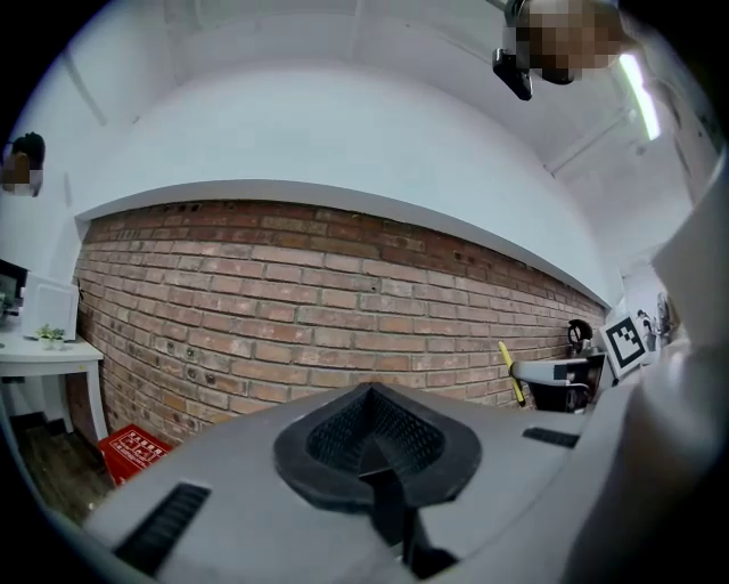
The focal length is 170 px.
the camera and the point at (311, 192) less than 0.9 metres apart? Yep.
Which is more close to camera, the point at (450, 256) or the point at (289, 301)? The point at (289, 301).
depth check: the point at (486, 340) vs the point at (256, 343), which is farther The point at (486, 340).
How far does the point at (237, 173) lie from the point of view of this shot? Around 0.382 metres.
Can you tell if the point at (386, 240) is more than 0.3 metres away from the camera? Yep.
